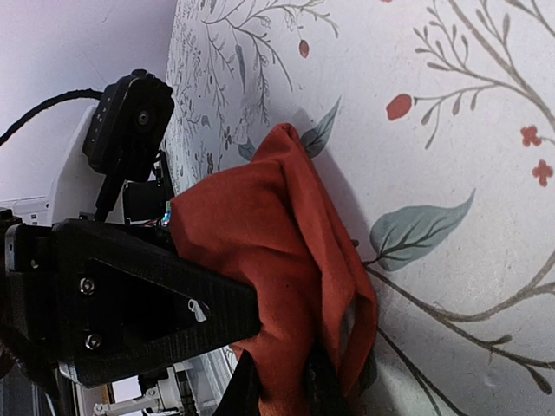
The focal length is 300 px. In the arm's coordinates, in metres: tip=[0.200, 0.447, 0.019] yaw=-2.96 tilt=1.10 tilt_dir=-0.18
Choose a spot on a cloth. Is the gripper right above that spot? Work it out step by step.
Cloth: pixel (258, 223)
Spot straight below the gripper: (319, 344)
Gap right in the picture ≈ -0.006 m
Gap up in the picture ≈ 0.047 m
Picture right, in the arm's axes = (cos(yaw), sin(yaw)) = (cos(-2.96), sin(-2.96)) = (-0.984, -0.181)
Picture up, in the arm's axes = (-sin(yaw), cos(yaw)) = (0.181, -0.984)
Move = gap right * picture right + gap up * picture up = -0.006 * (-0.984, -0.181) + 0.047 * (0.181, -0.984) = (0.014, -0.045) m
New position = tip + move = (0.200, 0.447) + (0.014, -0.045) = (0.214, 0.402) m
Distance to move = sqrt(0.014^2 + (-0.045)^2) = 0.047 m
Lined up (within 0.02 m)? 0.047 >= 0.02, so no
